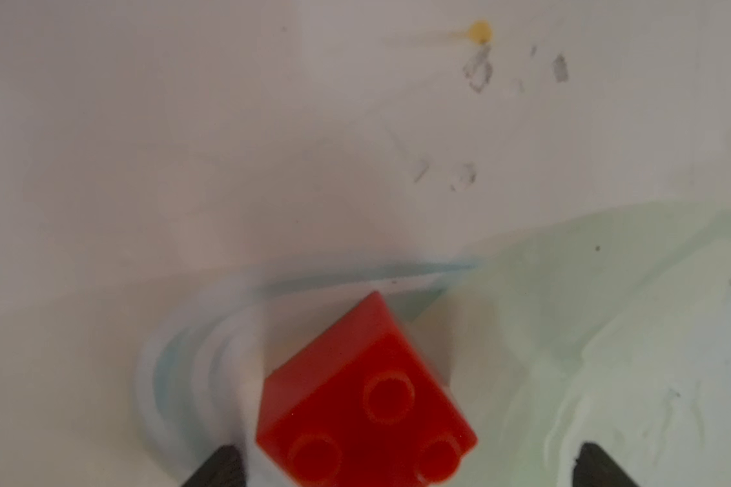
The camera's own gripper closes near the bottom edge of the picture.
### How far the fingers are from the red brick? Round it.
2 centimeters.

